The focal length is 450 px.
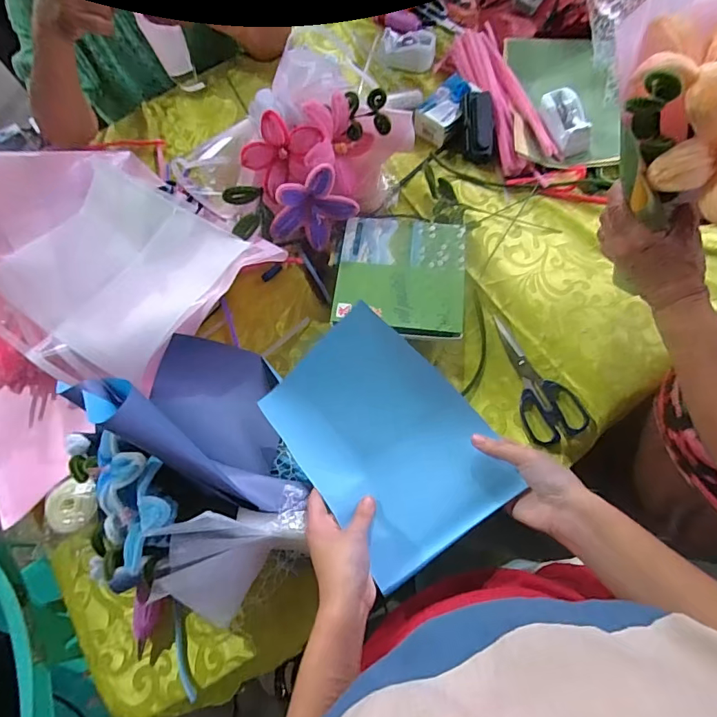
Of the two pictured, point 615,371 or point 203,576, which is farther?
point 615,371

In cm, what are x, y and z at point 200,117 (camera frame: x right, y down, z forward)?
(-27.8, -42.6, 80.1)

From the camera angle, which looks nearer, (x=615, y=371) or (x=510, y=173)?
(x=615, y=371)

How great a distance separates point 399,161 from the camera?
0.726m

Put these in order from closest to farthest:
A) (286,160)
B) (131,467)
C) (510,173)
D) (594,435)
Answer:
(131,467)
(594,435)
(286,160)
(510,173)

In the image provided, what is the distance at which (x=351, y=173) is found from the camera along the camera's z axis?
25.72 inches

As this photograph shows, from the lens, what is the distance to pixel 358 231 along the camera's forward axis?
0.641m

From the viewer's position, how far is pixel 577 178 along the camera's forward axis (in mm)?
693

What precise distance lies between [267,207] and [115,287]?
0.232 m

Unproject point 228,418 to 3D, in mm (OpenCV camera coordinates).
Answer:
(-160, 74, 556)

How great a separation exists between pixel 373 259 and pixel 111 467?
0.399 m

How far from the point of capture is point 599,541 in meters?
0.373

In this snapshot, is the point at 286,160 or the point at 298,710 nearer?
the point at 298,710

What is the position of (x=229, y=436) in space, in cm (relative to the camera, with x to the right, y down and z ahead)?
(-15.6, 9.3, 54.5)

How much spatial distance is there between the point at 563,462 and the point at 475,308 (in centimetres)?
23.0

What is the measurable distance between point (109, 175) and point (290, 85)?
0.297 m

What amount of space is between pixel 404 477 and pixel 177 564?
23.8 cm

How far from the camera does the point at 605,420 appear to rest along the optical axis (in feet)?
1.863

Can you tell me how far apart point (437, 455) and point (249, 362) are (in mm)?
267

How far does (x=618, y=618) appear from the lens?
303 millimetres

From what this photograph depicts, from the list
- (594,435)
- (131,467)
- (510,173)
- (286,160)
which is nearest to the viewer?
(131,467)

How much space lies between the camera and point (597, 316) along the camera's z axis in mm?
618

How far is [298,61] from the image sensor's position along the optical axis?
0.589 metres
